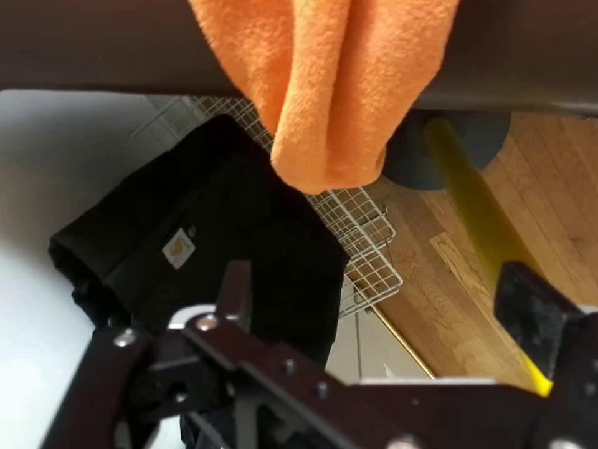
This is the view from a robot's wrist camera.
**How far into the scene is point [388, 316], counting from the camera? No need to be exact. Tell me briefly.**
Looks like 143 centimetres.

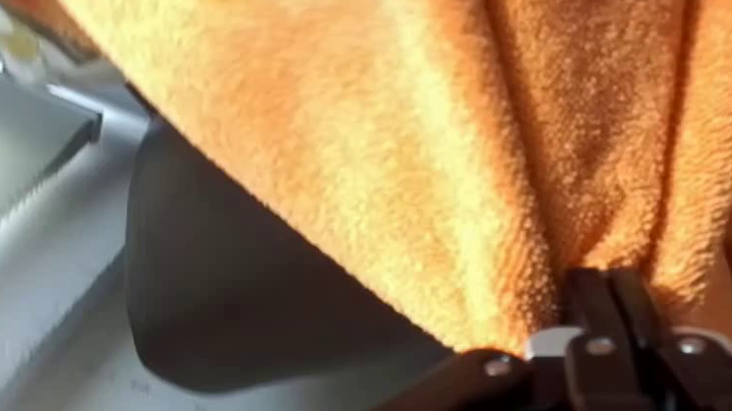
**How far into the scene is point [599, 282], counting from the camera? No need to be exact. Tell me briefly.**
Looks like 15 centimetres.

